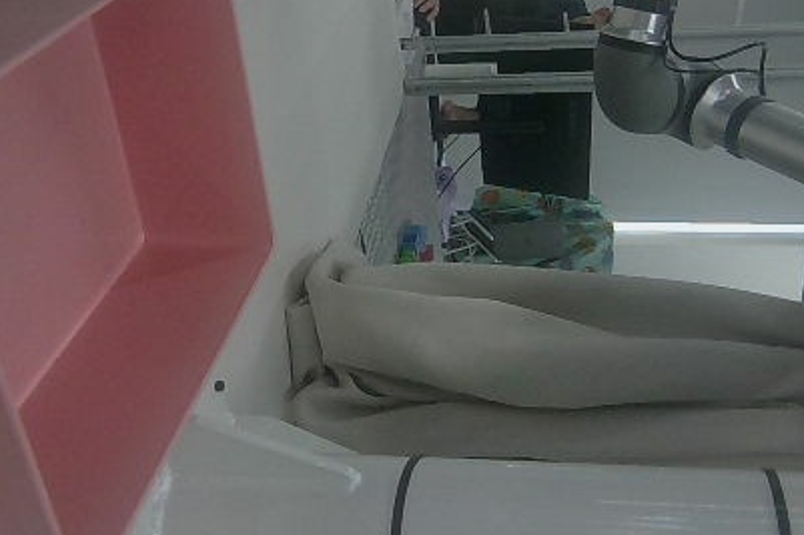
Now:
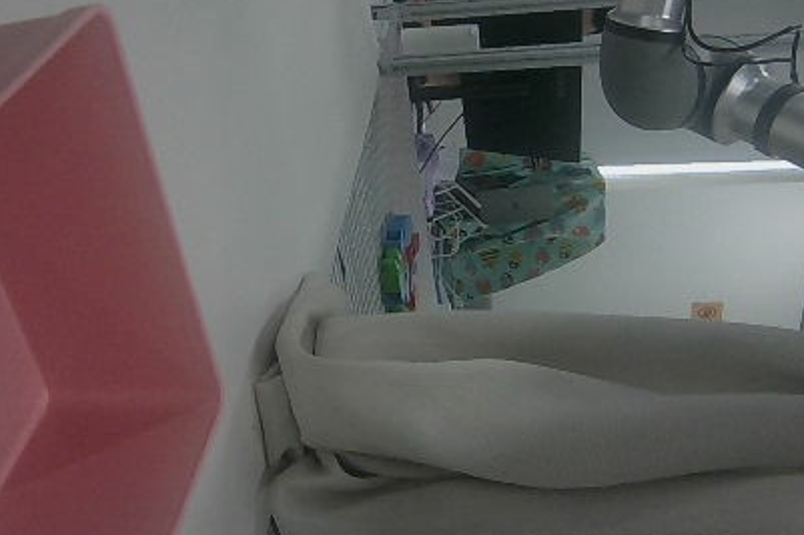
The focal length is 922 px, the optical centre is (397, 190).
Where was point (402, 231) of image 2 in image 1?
[417, 236]
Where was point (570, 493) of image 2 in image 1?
[548, 414]
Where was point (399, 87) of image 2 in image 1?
[421, 108]
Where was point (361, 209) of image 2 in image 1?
[382, 205]
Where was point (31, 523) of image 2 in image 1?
[135, 306]
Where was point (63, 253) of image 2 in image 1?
[169, 117]
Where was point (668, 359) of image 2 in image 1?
[638, 309]
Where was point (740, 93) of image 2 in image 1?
[714, 102]
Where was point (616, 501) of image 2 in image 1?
[587, 422]
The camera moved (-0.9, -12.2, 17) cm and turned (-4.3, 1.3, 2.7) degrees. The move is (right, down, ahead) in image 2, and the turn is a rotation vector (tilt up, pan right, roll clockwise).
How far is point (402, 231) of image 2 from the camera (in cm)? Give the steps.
Match in image 1: (417, 236)
Lens distortion: small
Corrected for the turn = (417, 236) rotated by (4.3, -1.3, -2.7) degrees = (397, 166)
Parallax in y = 166 - 231 = -65 px
Pixels from centre = 166 - 190 = -24 px
Depth = (focal length * move down - pixels from centre * move ahead) / parallax = (922 * (-12.2) - (-24) * 17) / (-65) = (-11248.4 - (-408)) / (-65) = -10840.4 / (-65) = 166.8 cm
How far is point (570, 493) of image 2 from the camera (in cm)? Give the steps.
Match in image 1: (548, 414)
Lens distortion: small
Corrected for the turn = (548, 414) rotated by (4.3, -1.3, -2.7) degrees = (533, 335)
Parallax in y = 335 - 493 = -158 px
Pixels from centre = 335 - 190 = 145 px
Depth = (focal length * move down - pixels from centre * move ahead) / parallax = (922 * (-12.2) - 145 * 17) / (-158) = (-11248.4 - 2465) / (-158) = -13713.4 / (-158) = 86.8 cm
